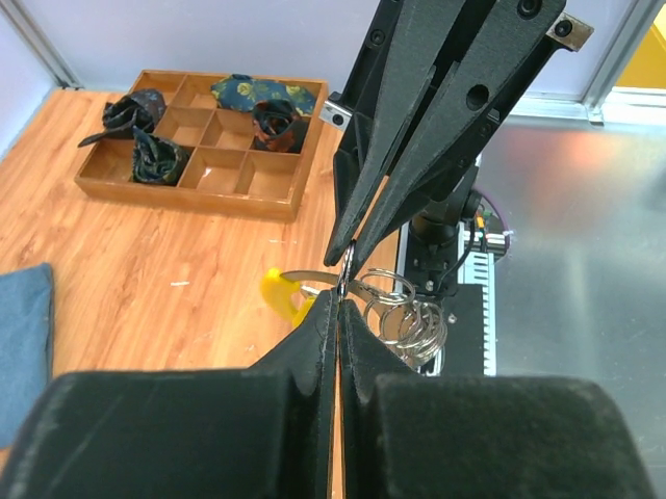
Prompt: How far apart, point to point, are the point at <420, 166> and the point at <619, 362>, in centimetres? No need to be exact. Leave out the unit.
Response: 48

Prompt: If you stretched a string from the point at <274, 87> straight to the point at <584, 191>, how long would it be, in centimetres? No need to be exact. Leave out the unit.
Response: 52

Prompt: Please report the distance between the lens and the point at <445, 195>. (in centimetres) No need to be exact. Leave out the unit.
Response: 21

Prompt: What distance is the point at <584, 191> from the camera at, in centimetres? No need to be exact. Leave out the unit.
Response: 61

Prompt: Could you estimate how far the point at <323, 352> is from the camera, in centimetres? No need to be exact. Leave out the unit.
Response: 9

Prompt: Estimate depth: the point at <420, 166>. (in centimetres) No need to be exact. Leave out the unit.
Response: 15

Prompt: quick q: the point at <54, 308> under 100 centimetres from the cam? (yes/no)
Response: yes

